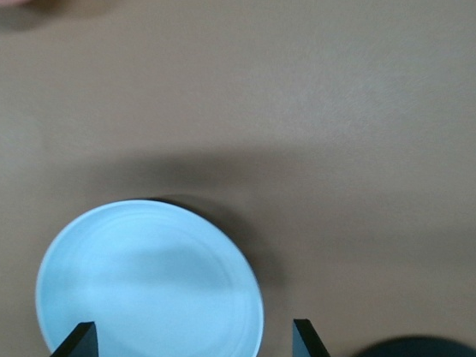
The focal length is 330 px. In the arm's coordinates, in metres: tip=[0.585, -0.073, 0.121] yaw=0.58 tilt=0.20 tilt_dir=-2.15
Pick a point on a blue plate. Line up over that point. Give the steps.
Blue plate: at (168, 290)
Where the gripper would land: (227, 252)
Offset right in the picture ≈ -0.055 m
Offset up in the picture ≈ -0.043 m
Picture right, in the arm's axes = (cos(yaw), sin(yaw)) = (cos(0.58), sin(0.58)) = (0.836, 0.548)
Picture up, in the arm's axes = (-sin(yaw), cos(yaw)) = (-0.548, 0.836)
Move = offset right × picture right + offset up × picture up = -0.055 × (0.836, 0.548) + (-0.043) × (-0.548, 0.836) = (-0.022, -0.066) m
New position = tip + move = (0.585, -0.073) + (-0.022, -0.066) = (0.563, -0.139) m
Length of the move = √((-0.022)² + (-0.066)²) = 0.070 m
Lined up already (within 0.02 m)? 0.070 ≥ 0.02, so no
